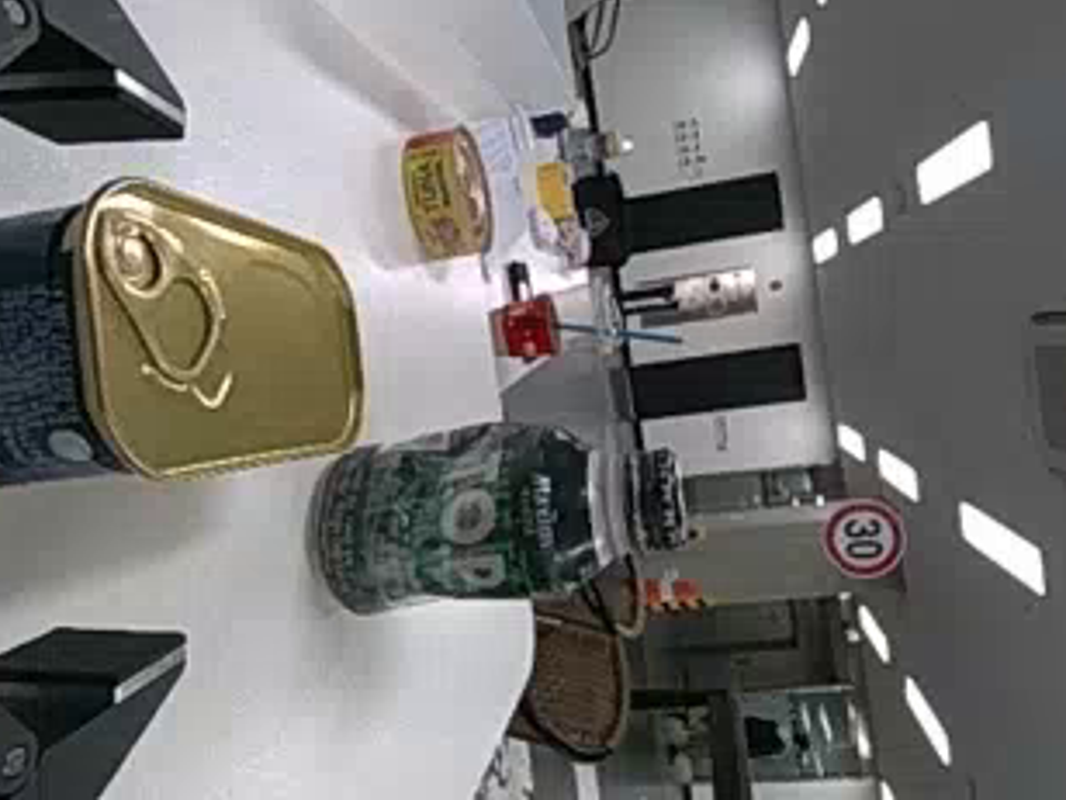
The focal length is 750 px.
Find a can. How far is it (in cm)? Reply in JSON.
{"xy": [133, 327], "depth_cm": 13.3}
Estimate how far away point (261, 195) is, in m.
0.278
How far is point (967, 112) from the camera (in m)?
4.285
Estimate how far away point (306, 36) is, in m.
0.331
